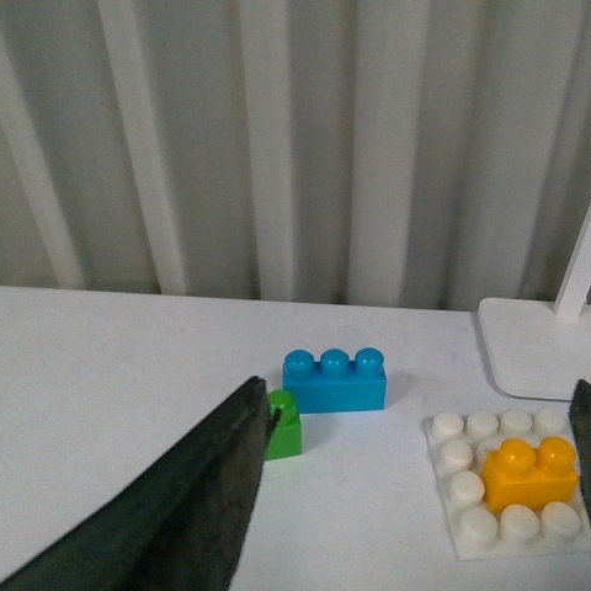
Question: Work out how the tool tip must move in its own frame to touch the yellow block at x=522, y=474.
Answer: Right by 103 mm, then down by 218 mm, then forward by 165 mm

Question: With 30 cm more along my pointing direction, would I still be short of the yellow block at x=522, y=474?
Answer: No

